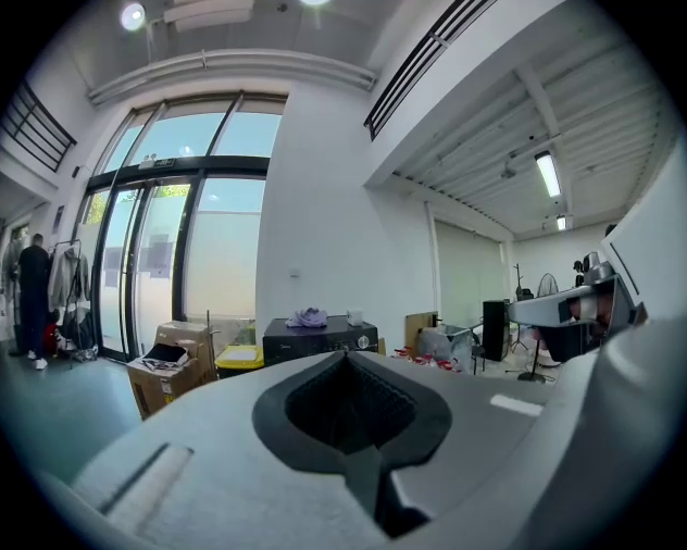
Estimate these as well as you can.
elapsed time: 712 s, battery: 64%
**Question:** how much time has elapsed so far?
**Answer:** 712 s have elapsed.

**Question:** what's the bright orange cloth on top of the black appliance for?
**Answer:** the cloth is purple, not orange; its use isn't clear.

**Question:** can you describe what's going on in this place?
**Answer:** it's a tall white room with big glass doors on the left and an upper level with dark railings. someone in dark clothes stands by a clothes rack, and there are cardboard boxes, a black appliance with a purple cloth on top and assorted clutter along the wall. part of a pale grey device fills the foreground.

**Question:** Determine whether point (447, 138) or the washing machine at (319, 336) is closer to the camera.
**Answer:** washing machine at (319, 336)

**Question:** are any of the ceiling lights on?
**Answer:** yes, the lights on the ceiling are lit.

